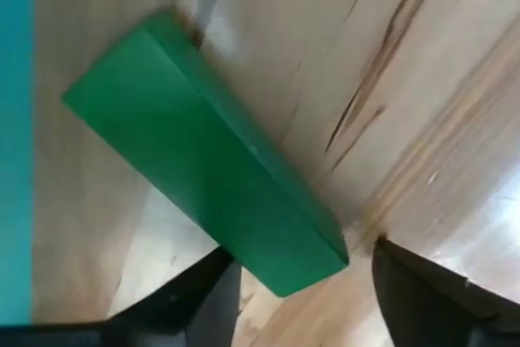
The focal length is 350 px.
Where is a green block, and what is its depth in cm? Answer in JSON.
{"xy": [151, 97], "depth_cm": 6.4}
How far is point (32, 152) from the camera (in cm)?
7.9
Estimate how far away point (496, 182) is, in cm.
8.8
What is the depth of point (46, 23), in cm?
6.4
